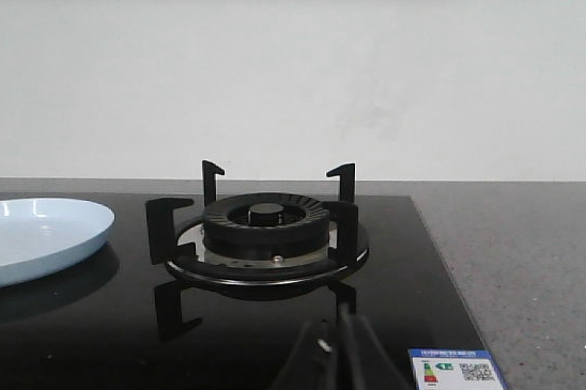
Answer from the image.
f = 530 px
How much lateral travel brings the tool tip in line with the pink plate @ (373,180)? not found
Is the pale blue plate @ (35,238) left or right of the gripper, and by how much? left: 0.262 m
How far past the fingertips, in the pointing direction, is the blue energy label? 0.127 m
